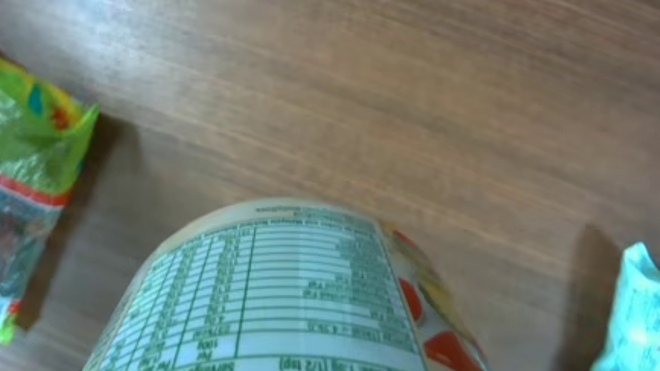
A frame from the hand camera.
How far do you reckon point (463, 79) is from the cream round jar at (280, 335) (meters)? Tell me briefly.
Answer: Looks like 0.250m.
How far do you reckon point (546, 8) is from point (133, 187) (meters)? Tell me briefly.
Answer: Looks like 0.255m.
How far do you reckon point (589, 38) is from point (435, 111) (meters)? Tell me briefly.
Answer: Looks like 0.090m.
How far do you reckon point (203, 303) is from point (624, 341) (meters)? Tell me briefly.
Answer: Looks like 0.269m.
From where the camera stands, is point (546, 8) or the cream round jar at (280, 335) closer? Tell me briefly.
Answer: The cream round jar at (280, 335).
